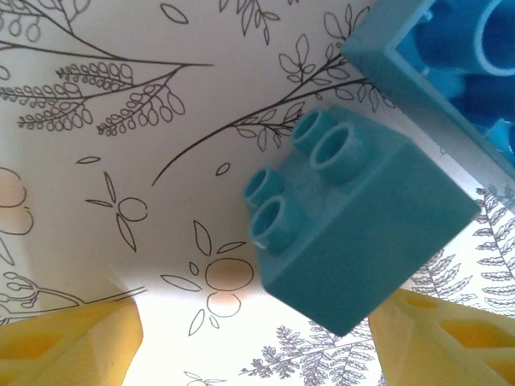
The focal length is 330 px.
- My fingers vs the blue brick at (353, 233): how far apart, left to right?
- right: 15 mm
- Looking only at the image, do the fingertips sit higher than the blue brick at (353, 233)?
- no
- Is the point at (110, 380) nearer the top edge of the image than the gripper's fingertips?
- no
